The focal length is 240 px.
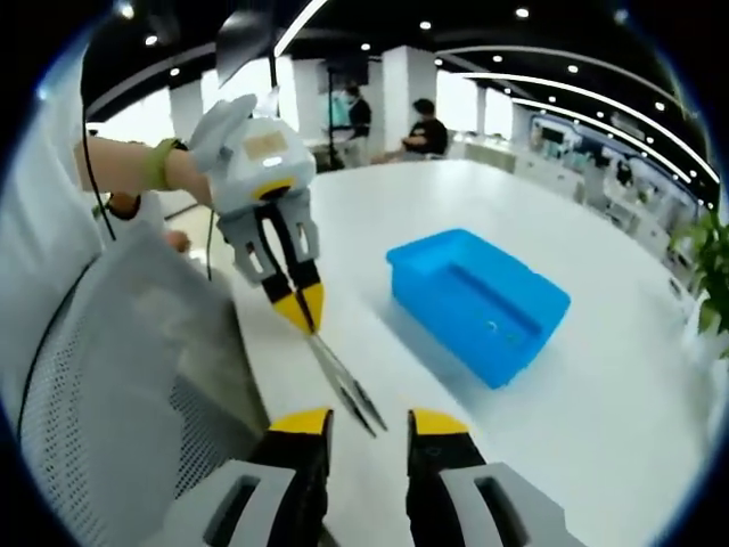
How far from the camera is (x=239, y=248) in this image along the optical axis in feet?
0.568

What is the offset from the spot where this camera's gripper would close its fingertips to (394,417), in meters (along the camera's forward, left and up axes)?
(0.040, -0.017, -0.034)

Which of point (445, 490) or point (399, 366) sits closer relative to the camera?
point (445, 490)

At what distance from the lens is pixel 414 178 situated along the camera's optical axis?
27.17 inches

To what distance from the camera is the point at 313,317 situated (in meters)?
0.216

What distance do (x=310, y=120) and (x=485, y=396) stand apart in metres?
4.371

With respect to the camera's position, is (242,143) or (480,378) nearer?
(242,143)

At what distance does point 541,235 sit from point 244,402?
57.4 centimetres

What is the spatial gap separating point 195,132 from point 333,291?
22.0 centimetres

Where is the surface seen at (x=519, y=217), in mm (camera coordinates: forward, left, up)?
(470, -362, 176)

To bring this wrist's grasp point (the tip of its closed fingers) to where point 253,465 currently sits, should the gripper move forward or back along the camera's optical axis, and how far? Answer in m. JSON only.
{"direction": "back", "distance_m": 0.074}

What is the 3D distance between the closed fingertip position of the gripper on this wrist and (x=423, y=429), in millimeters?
47

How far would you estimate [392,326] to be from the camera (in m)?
0.237

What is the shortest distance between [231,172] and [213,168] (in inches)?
0.68

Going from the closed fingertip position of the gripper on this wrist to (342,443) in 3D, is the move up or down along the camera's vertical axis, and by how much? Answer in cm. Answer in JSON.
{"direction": "down", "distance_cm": 4.9}

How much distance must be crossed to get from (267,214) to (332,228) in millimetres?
231

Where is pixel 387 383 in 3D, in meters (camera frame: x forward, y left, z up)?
(0.189, -0.017, -0.076)

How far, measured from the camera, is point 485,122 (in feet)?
13.440

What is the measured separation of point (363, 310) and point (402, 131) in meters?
3.985

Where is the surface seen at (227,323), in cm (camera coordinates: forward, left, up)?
(24.7, 16.4, -3.7)

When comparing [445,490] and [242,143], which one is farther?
[242,143]

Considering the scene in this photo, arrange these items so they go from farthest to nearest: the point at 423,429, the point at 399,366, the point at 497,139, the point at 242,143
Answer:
1. the point at 497,139
2. the point at 399,366
3. the point at 242,143
4. the point at 423,429

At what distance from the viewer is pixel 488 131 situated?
423.4cm

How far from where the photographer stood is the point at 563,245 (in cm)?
37.3

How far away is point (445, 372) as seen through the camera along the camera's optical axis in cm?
19.4

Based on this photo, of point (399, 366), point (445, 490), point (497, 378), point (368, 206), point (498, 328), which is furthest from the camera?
point (368, 206)

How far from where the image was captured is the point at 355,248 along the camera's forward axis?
0.353 m
